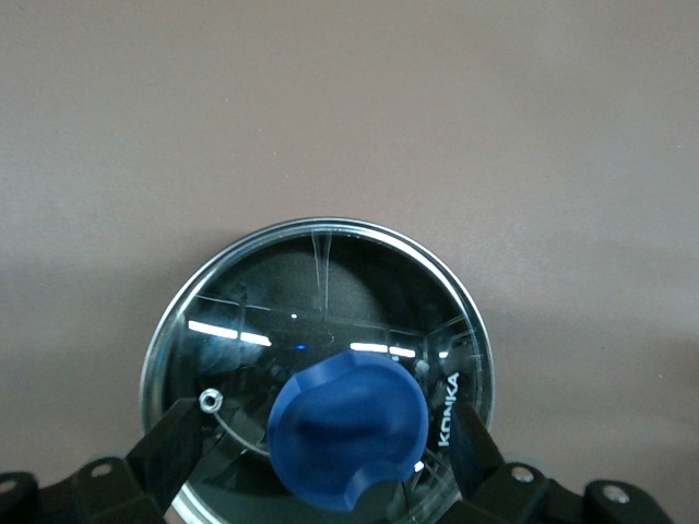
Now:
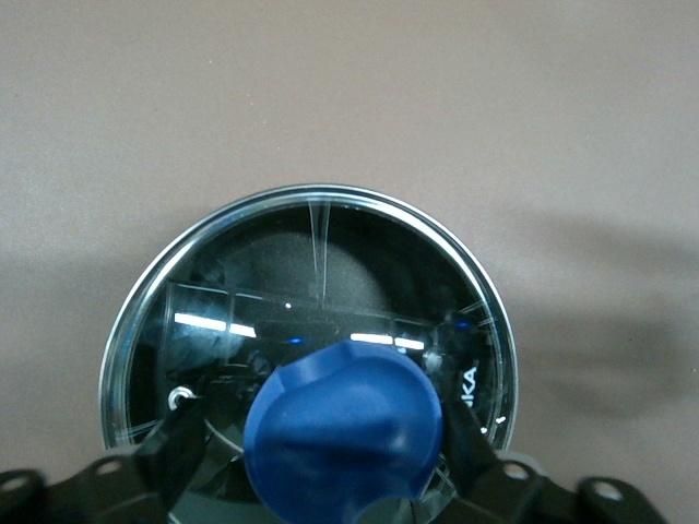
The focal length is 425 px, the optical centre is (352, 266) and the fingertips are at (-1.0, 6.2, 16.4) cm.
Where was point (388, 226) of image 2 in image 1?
[383, 250]
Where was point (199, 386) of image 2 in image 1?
[223, 389]
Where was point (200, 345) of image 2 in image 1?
[226, 354]
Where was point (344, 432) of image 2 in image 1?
[349, 426]
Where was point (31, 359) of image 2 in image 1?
[66, 365]
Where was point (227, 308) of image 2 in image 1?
[240, 318]
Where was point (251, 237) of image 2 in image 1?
[263, 257]
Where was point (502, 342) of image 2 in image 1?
[482, 350]
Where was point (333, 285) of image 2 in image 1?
[335, 299]
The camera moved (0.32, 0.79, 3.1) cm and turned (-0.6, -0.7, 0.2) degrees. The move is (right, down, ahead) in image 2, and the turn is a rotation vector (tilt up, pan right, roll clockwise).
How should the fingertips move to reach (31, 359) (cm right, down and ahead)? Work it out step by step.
Same point in image 1: (66, 365)
Lens distortion: small
Without the rotation = (66, 365) rotated by (0.6, 0.7, -0.2) degrees = (74, 361)
Parallax in x = 74 − 31 = 43 px
Pixels from centre = 74 − 352 = -278 px
Depth = (focal length × move right − pixels from centre × move ahead) / parallax = (425 × 0.32 − (-278) × 3.1) / 43 = (136 − (-861.8)) / 43 = 997.8 / 43 = 23.2 cm
Right of the camera ≈ -17.8 cm
Down from the camera ≈ 5.1 cm
Offset = (right, down, depth) − fingertips = (-17.8, 5.1, 23.2) − (-1.0, 6.2, 16.4) = (-16.8, -1.1, 6.8) cm
If I closed now, would that point be between the fingertips? no
